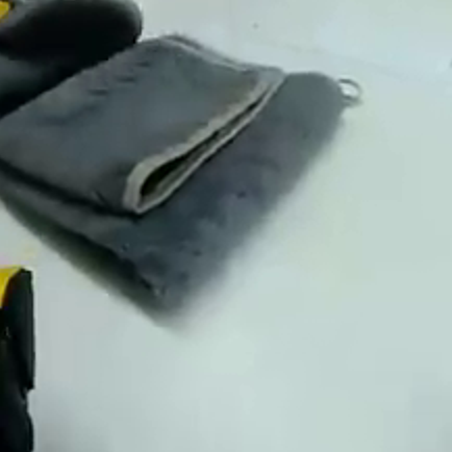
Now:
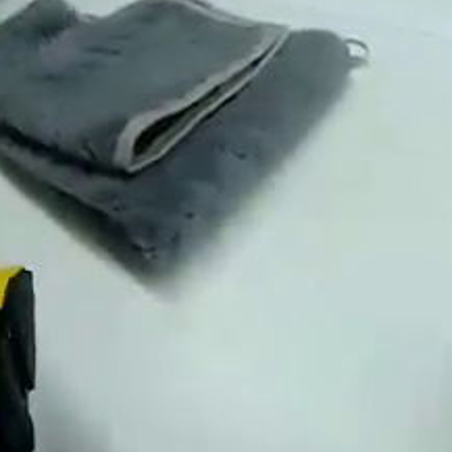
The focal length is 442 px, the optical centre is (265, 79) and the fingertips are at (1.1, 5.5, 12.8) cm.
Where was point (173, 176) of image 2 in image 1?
[179, 216]
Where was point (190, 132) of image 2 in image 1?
[193, 174]
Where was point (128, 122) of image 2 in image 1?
[134, 166]
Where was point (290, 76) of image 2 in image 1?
[286, 117]
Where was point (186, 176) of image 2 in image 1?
[191, 215]
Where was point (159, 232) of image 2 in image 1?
[167, 269]
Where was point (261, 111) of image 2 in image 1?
[259, 152]
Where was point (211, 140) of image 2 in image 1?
[212, 181]
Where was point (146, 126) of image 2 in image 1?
[152, 169]
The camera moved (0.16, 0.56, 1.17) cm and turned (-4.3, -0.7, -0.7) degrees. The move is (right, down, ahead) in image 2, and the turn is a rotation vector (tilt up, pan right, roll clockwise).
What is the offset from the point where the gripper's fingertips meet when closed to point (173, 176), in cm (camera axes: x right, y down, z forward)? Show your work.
Same point in image 1: (179, 216)
Lens distortion: too large to triangulate
Depth by eye: about 17.3 cm
Right of the camera = (x - centre x) * depth / focal length = (173 - 265) * 17.3 / 442 = -3.6 cm
Down from the camera = (y - centre y) * depth / focal length = (176 - 79) * 17.3 / 442 = 3.8 cm
Offset = (right, down, depth) - fingertips = (-3.6, 3.8, 17.3) - (1.1, 5.5, 12.8) = (-4.7, -1.7, 4.5) cm
Is that point where the fingertips would close? no
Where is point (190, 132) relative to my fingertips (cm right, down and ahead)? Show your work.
Same point in image 1: (193, 174)
Lens distortion: small
Without the rotation = (193, 174) rotated by (4.3, 0.7, 0.7) degrees = (198, 139)
Shift in x = 198 - 190 = 8 px, too small to triangulate
Depth by eye: about 19.4 cm
Right of the camera = (x - centre x) * depth / focal length = (190 - 265) * 19.4 / 442 = -3.3 cm
Down from the camera = (y - centre y) * depth / focal length = (132 - 79) * 19.4 / 442 = 2.3 cm
Offset = (right, down, depth) - fingertips = (-3.3, 2.3, 19.4) - (1.1, 5.5, 12.8) = (-4.4, -3.2, 6.6) cm
Is that point where the fingertips would close? no
